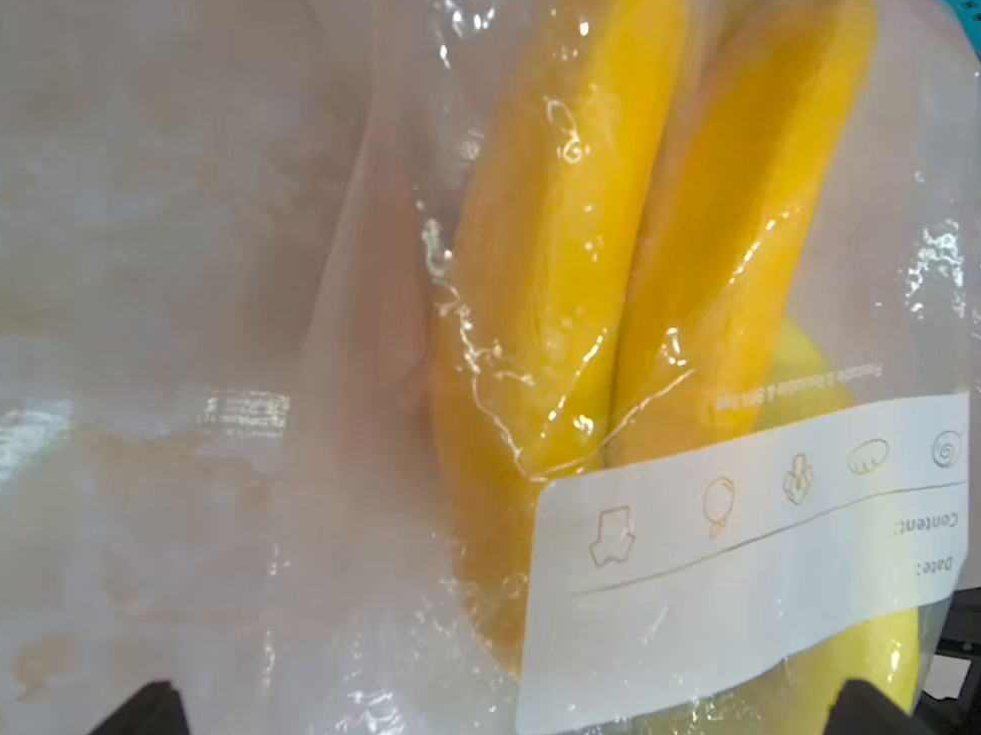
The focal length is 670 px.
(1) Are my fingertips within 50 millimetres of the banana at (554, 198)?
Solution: no
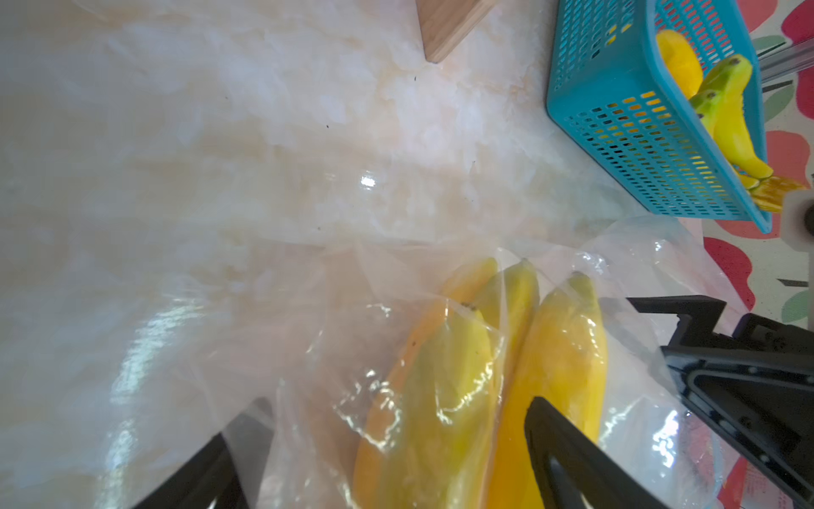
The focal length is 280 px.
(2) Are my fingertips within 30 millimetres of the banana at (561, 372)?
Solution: no
